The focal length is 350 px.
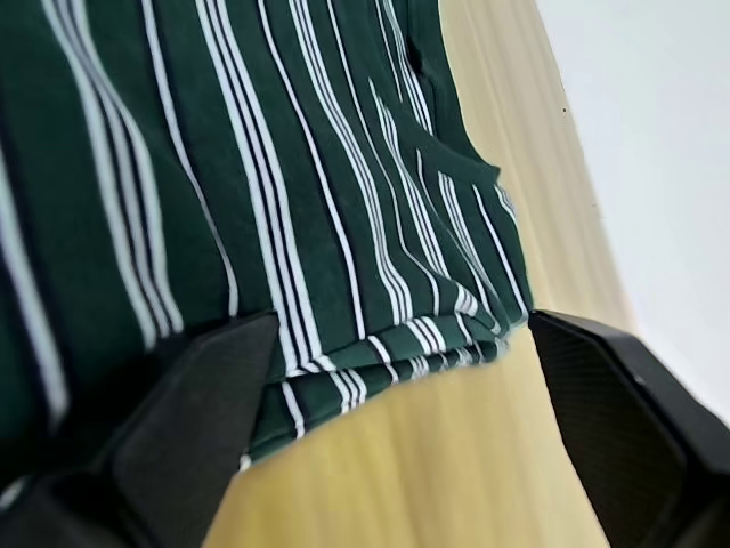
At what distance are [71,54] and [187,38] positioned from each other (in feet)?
0.129

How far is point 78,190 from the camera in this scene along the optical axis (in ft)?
0.260

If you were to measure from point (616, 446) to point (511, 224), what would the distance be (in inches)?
9.09

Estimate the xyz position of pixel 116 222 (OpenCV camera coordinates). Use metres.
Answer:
(-0.063, -0.017, 0.085)

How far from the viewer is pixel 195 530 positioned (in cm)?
6.5

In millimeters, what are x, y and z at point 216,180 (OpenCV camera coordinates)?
(-50, -36, 110)

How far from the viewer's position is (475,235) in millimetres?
226

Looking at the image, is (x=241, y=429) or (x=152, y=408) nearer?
(x=152, y=408)

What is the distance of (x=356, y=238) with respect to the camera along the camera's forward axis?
14.1 centimetres

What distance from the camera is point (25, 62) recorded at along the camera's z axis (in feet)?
0.247

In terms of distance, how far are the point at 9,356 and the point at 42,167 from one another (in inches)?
1.60

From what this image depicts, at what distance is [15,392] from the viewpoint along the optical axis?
67 millimetres

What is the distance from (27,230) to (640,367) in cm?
12.2

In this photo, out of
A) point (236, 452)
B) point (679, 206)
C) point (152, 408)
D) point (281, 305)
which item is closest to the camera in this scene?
point (152, 408)

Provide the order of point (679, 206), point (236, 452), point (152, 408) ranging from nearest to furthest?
point (152, 408) < point (236, 452) < point (679, 206)

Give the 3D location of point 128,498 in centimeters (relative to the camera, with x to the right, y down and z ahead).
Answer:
(-3.5, 2.9, 4.9)

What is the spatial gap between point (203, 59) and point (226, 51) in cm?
1.1

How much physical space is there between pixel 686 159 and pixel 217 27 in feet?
2.049

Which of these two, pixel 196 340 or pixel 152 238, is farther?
pixel 152 238

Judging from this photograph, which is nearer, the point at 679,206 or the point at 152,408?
the point at 152,408

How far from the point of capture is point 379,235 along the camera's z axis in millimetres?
153

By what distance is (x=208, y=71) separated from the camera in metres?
0.116

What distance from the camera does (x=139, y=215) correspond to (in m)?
0.089
